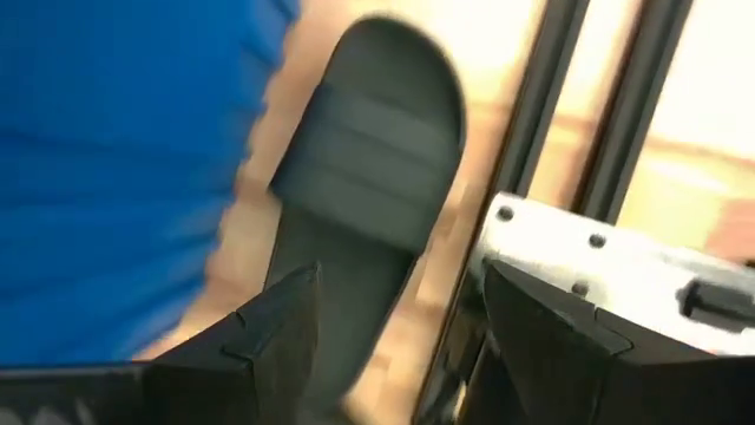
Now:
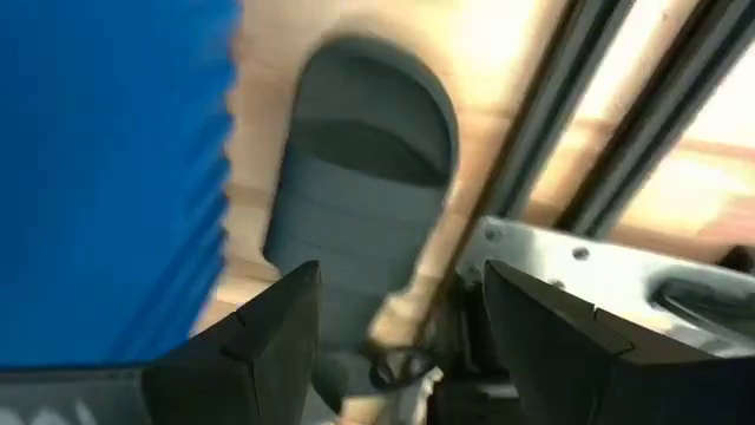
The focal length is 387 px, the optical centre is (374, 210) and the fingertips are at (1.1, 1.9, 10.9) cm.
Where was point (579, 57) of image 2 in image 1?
[556, 49]
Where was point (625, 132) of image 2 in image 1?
[604, 129]
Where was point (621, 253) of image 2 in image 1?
[639, 242]
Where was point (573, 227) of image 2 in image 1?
[583, 213]
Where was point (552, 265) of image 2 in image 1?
[570, 254]
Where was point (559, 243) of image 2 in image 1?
[575, 227]
